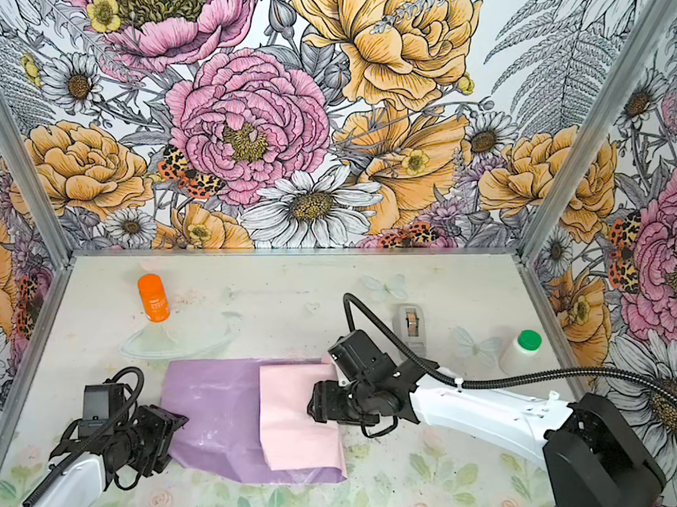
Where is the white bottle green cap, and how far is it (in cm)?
(529, 341), 94.3 cm
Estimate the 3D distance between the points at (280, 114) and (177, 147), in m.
0.236
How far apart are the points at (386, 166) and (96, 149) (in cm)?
64.3
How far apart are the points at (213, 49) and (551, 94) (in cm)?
67.6
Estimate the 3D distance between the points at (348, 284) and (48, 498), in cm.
82.4
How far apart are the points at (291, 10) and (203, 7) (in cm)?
15.5
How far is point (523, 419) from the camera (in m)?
0.508
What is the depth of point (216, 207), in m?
1.191
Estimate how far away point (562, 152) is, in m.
1.079
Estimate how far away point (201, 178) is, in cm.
112.2
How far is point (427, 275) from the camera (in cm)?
121.5
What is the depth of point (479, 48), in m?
0.912
